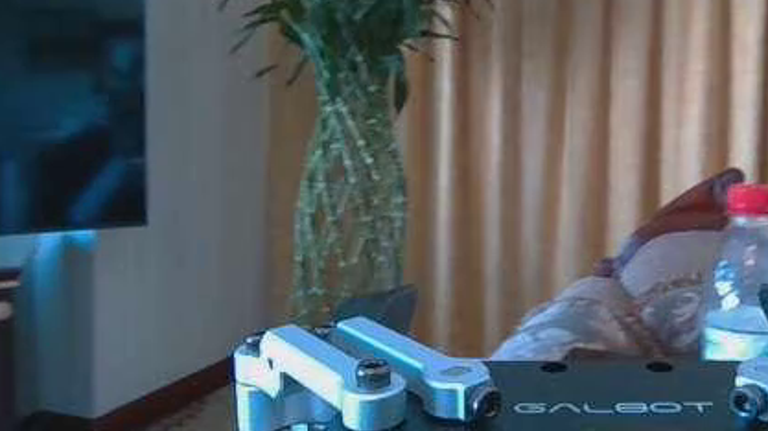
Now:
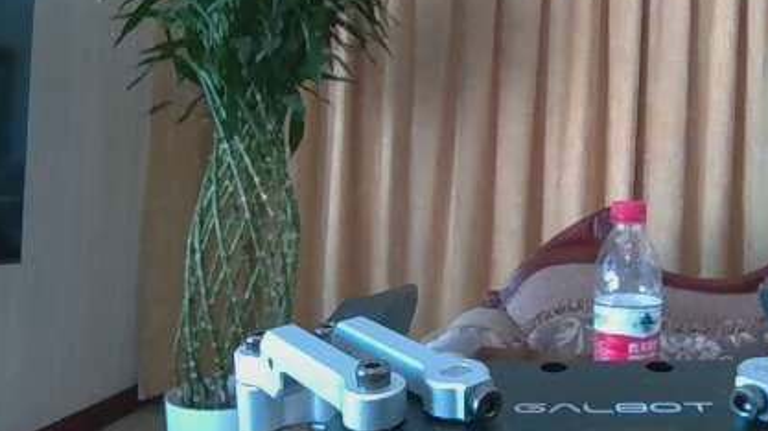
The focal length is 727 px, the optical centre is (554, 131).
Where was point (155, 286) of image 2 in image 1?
[280, 245]
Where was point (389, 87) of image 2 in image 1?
[497, 43]
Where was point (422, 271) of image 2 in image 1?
[536, 236]
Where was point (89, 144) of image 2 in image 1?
[211, 109]
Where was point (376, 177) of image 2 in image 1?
[486, 137]
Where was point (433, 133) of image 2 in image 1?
[543, 90]
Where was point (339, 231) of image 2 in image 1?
[451, 192]
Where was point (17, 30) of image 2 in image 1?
out of view
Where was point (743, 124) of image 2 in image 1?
out of view
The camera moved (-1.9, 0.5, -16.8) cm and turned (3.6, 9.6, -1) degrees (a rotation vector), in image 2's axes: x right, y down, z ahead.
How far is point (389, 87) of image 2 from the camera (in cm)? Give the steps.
Match in image 1: (497, 43)
Lens distortion: small
With the camera's turn undone = (497, 43) rotated by (-3.6, -9.6, 1) degrees = (373, 85)
Parallax in x = 373 − 389 = -16 px
Pixels from centre = 373 − 554 = -181 px
Depth = (focal length × move right − pixels from centre × move ahead) ÷ parallax = (727 × (-1.9) − (-181) × (-16.8)) ÷ (-16) = (-1381.3 − 3040.8) ÷ (-16) = -4422.1 ÷ (-16) = 276.4 cm
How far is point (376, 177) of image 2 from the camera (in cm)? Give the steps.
Match in image 1: (486, 137)
Lens distortion: small
With the camera's turn undone = (486, 137) rotated by (-3.6, -9.6, 1) degrees = (359, 181)
Parallax in x = 359 − 376 = -17 px
Pixels from centre = 359 − 554 = -195 px
Depth = (focal length × move right − pixels from centre × move ahead) ÷ parallax = (727 × (-1.9) − (-195) × (-16.8)) ÷ (-17) = (-1381.3 − 3276) ÷ (-17) = -4657.3 ÷ (-17) = 274.0 cm
